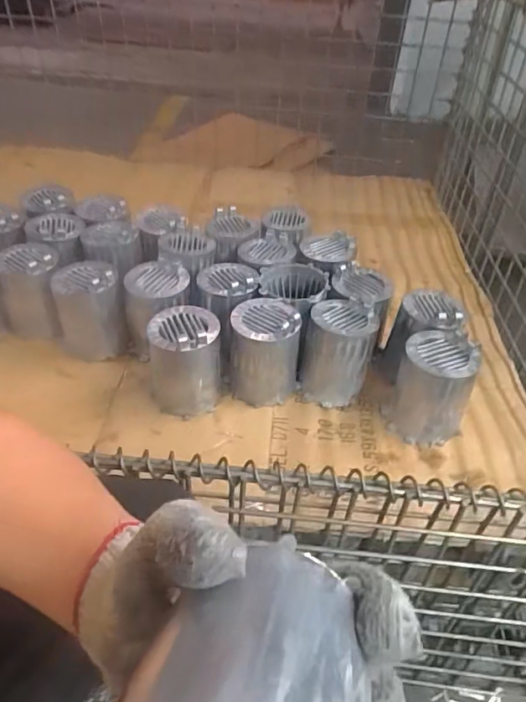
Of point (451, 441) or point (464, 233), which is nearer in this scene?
point (451, 441)

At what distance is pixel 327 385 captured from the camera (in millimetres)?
670

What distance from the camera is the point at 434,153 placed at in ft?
3.818

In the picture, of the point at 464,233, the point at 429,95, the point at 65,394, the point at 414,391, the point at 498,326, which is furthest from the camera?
the point at 429,95

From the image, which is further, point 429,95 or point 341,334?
point 429,95

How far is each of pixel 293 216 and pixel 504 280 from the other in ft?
1.173

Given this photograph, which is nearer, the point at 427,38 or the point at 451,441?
the point at 451,441

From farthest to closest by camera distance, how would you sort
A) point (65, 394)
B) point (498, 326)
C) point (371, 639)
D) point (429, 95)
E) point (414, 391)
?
point (429, 95) > point (498, 326) > point (65, 394) > point (414, 391) > point (371, 639)

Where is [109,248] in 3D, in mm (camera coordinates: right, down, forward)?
(-223, -149, 731)

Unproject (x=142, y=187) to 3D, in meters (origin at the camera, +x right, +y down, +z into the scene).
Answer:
(-0.312, -0.425, 1.310)

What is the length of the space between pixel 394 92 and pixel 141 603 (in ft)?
4.274

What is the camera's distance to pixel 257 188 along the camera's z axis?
4.107ft

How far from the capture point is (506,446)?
0.620 meters

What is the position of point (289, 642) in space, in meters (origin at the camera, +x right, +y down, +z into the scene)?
(0.009, 0.098, 0.169)

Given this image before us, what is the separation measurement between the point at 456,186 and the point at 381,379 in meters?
0.561

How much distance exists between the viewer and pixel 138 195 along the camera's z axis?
1.320 metres

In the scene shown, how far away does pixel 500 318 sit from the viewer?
81.2cm

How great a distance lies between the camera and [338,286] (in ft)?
2.335

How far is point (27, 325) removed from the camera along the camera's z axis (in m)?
0.730

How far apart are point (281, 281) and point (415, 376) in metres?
0.230

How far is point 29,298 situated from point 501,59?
0.845 m

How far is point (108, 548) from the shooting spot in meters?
0.280

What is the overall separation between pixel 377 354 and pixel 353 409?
0.323ft
